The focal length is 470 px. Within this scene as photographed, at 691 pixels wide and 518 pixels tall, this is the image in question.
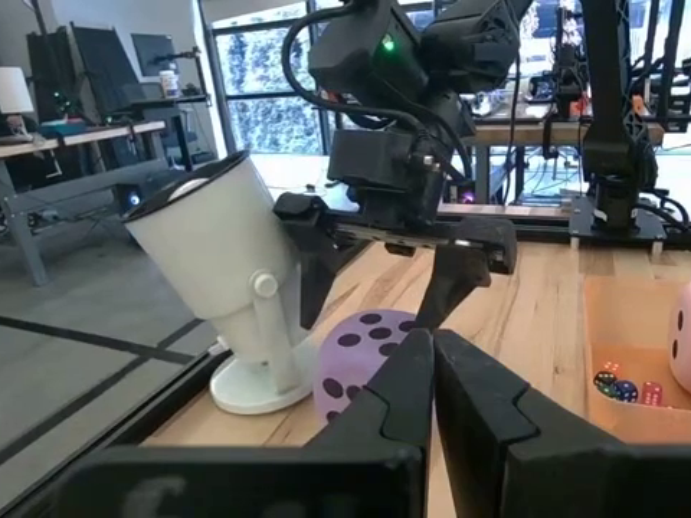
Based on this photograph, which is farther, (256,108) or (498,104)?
(256,108)

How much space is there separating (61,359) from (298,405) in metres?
2.217

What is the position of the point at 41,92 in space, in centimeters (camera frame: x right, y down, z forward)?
(-219.2, -120.4, 360.1)

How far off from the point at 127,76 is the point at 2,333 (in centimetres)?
216.1

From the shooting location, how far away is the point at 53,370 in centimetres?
212.9

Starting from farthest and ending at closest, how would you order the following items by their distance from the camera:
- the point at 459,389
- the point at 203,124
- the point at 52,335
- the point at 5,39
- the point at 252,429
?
the point at 203,124, the point at 5,39, the point at 52,335, the point at 252,429, the point at 459,389

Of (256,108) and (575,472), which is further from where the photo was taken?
(256,108)

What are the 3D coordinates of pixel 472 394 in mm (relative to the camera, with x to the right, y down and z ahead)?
(20, 21, 71)

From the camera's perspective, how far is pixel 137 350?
2.200m

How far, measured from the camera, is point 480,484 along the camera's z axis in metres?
0.069

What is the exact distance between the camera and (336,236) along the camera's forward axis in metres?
0.369

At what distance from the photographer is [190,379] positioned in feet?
1.424

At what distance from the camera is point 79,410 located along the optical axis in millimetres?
1833

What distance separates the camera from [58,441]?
1.679 m

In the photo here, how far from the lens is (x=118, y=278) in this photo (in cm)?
309.0

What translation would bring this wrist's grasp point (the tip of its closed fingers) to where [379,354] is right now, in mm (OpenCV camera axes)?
(2, 45, 207)

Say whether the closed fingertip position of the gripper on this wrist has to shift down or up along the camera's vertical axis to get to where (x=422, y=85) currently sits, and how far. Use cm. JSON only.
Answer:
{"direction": "up", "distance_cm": 14.3}

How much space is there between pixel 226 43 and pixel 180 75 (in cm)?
135.9

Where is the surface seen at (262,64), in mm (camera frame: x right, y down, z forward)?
(-868, -2075, 5081)

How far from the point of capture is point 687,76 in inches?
74.86

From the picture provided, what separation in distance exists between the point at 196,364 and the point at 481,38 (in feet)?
1.229

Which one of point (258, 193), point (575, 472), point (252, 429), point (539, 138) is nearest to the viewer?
point (575, 472)

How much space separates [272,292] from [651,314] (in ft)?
1.104

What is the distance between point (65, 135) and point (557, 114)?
2956mm

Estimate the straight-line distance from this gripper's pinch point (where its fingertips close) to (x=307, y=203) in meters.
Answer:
0.256

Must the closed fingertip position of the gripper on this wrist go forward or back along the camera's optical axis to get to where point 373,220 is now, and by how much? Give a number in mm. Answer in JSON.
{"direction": "forward", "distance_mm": 230}

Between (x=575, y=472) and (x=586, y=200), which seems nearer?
(x=575, y=472)
